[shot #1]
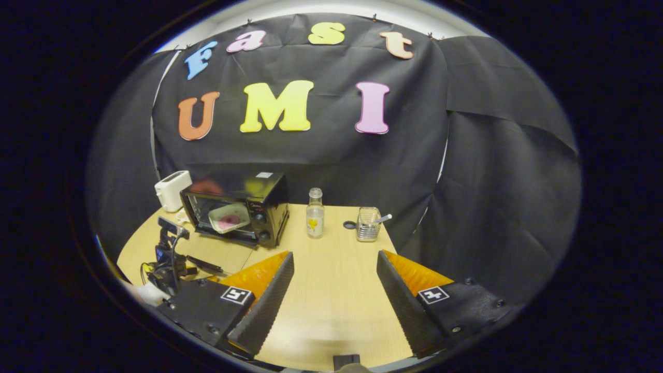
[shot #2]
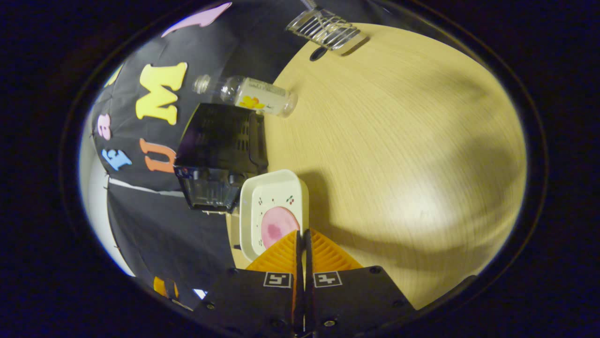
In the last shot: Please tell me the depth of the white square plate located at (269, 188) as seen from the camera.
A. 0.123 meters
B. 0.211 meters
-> B
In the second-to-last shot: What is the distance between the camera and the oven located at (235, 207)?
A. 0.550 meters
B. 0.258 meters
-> A
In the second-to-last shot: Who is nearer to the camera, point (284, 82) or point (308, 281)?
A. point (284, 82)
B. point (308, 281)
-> B
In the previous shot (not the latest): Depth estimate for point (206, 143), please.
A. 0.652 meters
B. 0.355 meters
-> A
